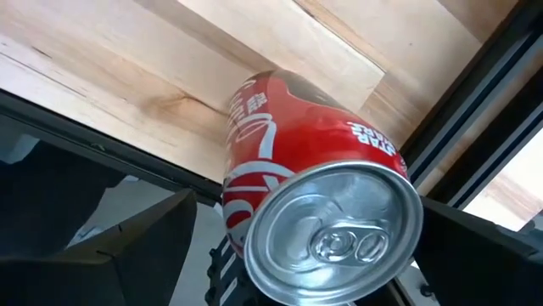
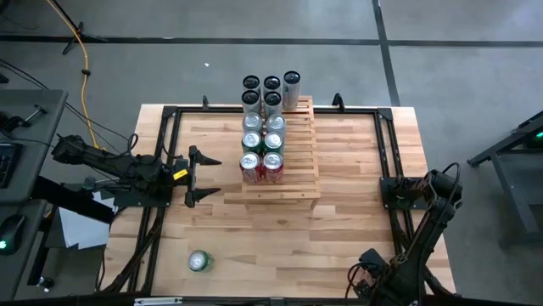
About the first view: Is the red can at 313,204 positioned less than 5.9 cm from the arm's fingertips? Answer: Yes.
